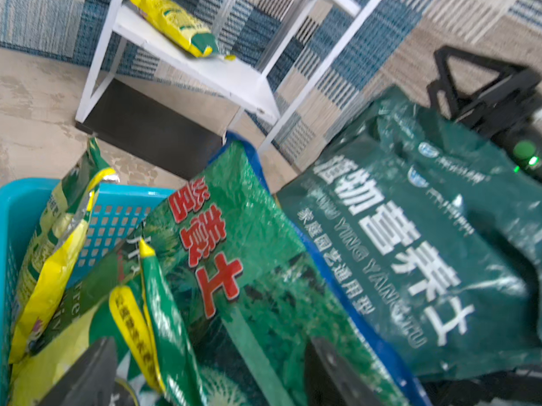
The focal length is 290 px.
Taking the spot at pixel (317, 387) as the reference, how far behind it is the spot at pixel (76, 205) in depth?
=> 7.5cm.
Compared with the spot at pixel (403, 281), is the spot at pixel (90, 35) closer to the camera?
=> No.
37cm — is the spot at pixel (288, 349) closer than that to the camera?
=> Yes.
So how far away from us is the spot at pixel (289, 86) in this picture?
=> 94.5cm.
What's the distance from my viewpoint to the spot at pixel (321, 294)?
=> 15.6cm.
